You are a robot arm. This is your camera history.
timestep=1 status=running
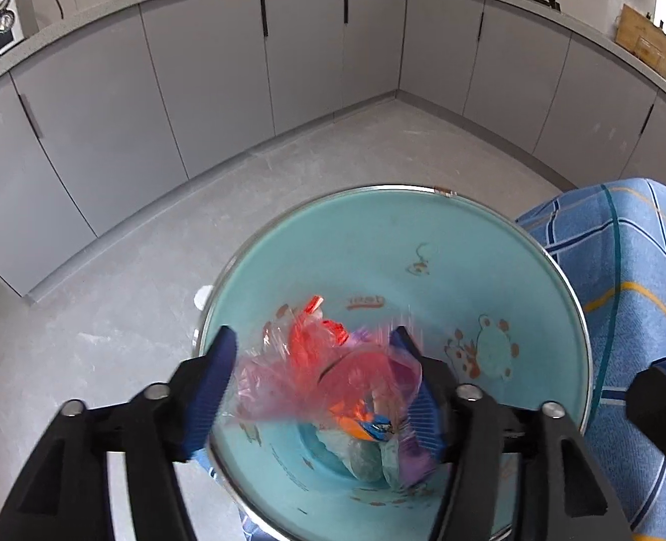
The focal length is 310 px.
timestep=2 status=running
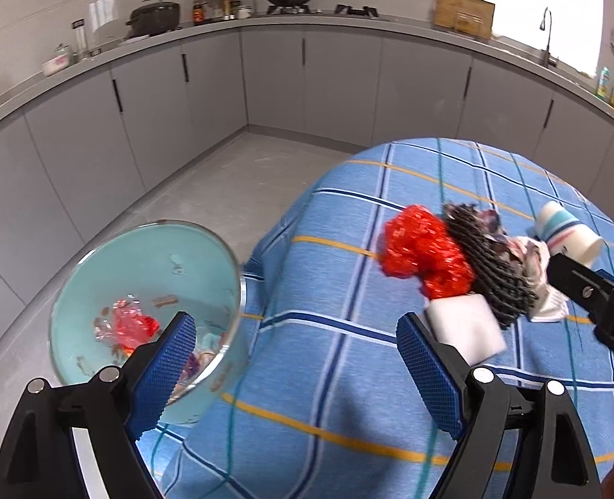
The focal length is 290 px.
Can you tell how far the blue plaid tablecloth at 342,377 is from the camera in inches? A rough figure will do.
7 in
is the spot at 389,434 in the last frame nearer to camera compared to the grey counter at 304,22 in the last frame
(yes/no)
yes
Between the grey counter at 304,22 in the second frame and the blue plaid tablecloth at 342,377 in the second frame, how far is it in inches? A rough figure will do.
60 in
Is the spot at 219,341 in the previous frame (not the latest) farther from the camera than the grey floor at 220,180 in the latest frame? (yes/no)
no
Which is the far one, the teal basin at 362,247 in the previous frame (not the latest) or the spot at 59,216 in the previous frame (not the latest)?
the spot at 59,216 in the previous frame (not the latest)
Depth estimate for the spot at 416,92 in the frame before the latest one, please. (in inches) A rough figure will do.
57 in
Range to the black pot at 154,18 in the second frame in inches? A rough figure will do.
38 in
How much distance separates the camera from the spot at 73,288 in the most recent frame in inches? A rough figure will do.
10 in
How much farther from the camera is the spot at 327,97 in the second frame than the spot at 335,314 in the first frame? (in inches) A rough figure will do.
43 in
